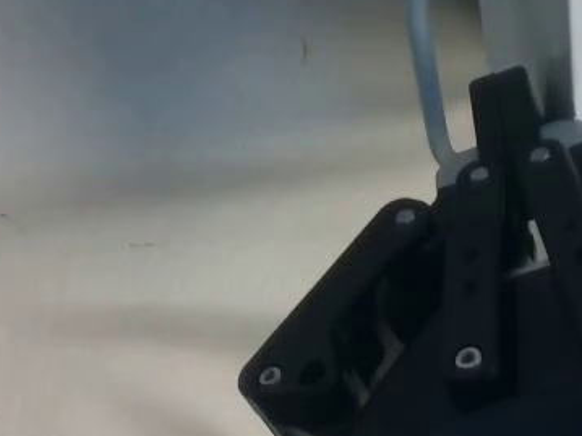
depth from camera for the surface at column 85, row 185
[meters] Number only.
0.472
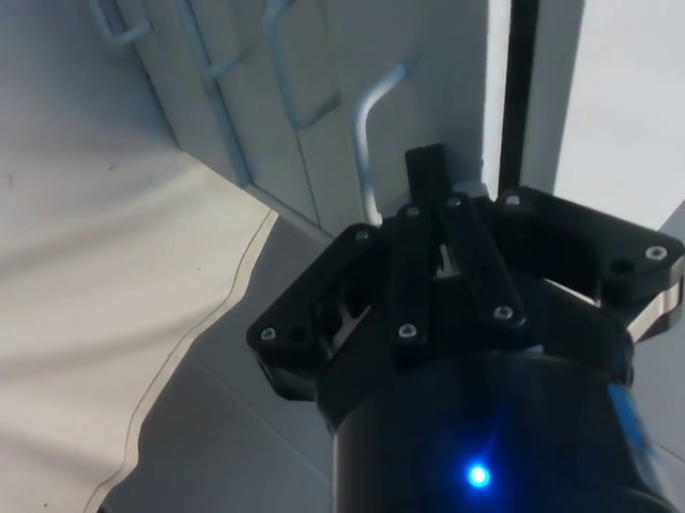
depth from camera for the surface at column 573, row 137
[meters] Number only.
0.242
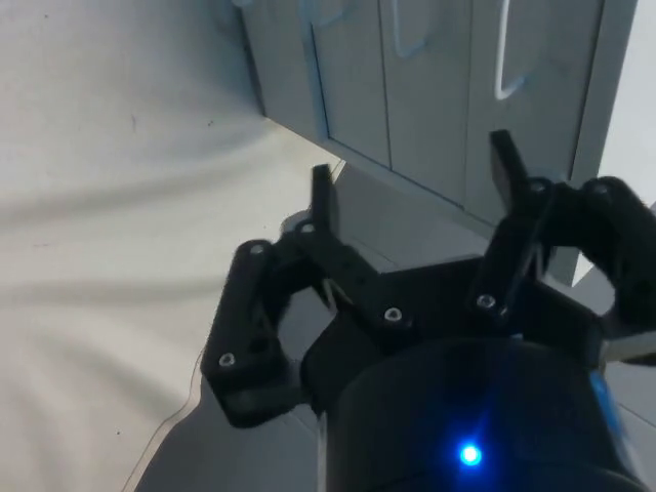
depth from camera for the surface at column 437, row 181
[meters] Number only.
0.472
